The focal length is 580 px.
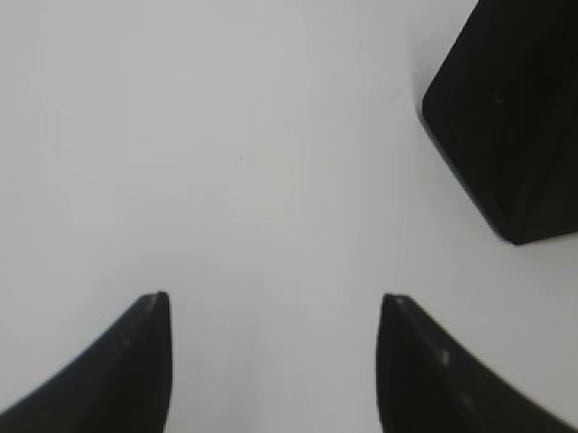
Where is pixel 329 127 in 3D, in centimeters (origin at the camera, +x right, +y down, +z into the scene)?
(3.4, -7.6, 48.7)

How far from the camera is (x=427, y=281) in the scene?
0.403 m

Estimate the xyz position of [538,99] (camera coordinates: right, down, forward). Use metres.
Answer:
(0.157, -0.074, 0.371)

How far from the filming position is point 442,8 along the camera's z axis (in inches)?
24.01

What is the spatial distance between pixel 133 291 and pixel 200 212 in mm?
77

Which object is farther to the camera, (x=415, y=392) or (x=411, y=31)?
(x=411, y=31)

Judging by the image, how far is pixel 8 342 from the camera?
0.350 meters

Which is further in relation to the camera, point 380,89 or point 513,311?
point 380,89

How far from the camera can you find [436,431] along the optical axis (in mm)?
87

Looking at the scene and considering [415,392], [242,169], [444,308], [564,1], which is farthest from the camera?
[242,169]

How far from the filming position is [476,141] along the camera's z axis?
1.426ft

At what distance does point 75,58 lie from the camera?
0.519m

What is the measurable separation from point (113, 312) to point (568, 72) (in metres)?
0.313

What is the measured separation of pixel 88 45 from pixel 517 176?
0.392m

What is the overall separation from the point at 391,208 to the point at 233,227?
12.0cm

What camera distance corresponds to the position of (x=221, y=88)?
1.664ft

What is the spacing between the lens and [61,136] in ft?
1.499

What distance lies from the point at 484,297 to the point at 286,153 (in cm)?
18.2

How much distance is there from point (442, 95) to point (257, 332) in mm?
243

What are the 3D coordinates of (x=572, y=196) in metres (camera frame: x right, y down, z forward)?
(0.190, -0.014, 0.400)

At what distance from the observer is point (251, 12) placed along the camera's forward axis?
58.4 centimetres

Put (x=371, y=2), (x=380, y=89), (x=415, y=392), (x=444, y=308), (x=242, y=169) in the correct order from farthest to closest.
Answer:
(x=371, y=2), (x=380, y=89), (x=242, y=169), (x=444, y=308), (x=415, y=392)

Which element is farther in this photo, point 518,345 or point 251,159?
point 251,159
